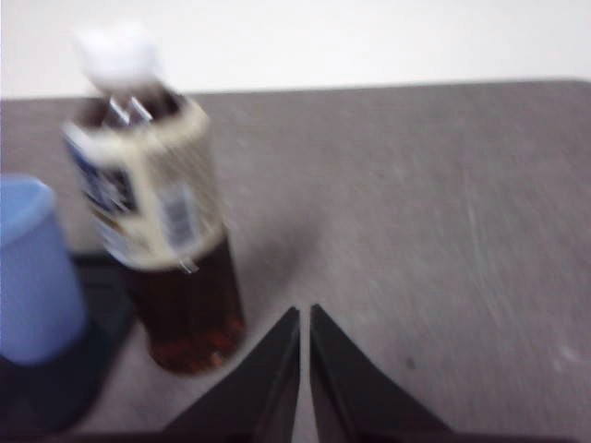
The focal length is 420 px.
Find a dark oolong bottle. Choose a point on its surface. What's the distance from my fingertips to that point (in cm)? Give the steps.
Where the fingertips would meet: pixel (306, 320), depth ~ 12.3 cm
Dark oolong bottle: pixel (162, 221), depth ~ 19.6 cm
Forward = object depth - fingertip depth = 19.6 - 12.3 = 7.3 cm
Right of the fingertips ~ -6.7 cm
Down from the fingertips ~ -2.9 cm
Total distance = sqrt(forward**2 + right**2 + down**2) = sqrt(7.3**2 + (-6.7)**2 + (-2.9)**2) = 10.3 cm
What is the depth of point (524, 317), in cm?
29.7
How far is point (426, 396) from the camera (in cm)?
25.2
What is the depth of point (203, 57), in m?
0.670
